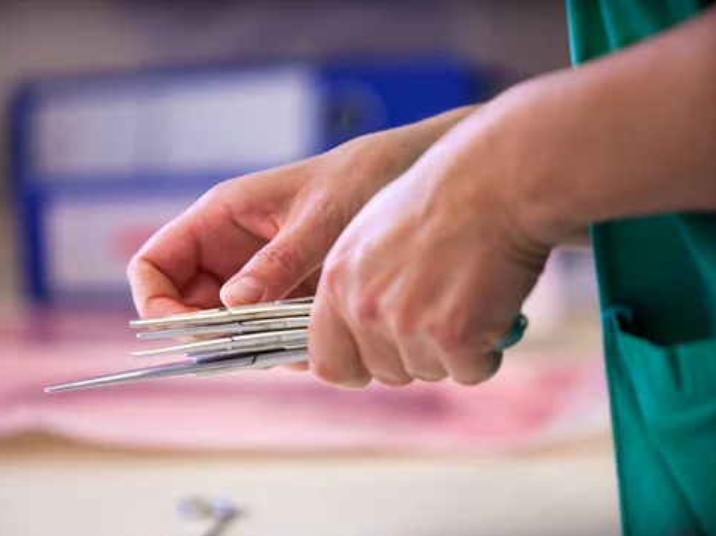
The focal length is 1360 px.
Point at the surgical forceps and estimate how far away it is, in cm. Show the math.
Pixel: (228, 342)
Edge pixels: (45, 391), (522, 315)
Size in the image = √((522 - 45)² + (391 - 315)²) = 483 px
True size ≈ 20.0 cm
Depth = focal length × true size / size in the image = 1360 × 20.0 / 483 = 56.3 cm
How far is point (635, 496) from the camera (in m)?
0.581
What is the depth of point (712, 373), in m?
0.549
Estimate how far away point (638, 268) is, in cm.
59.6
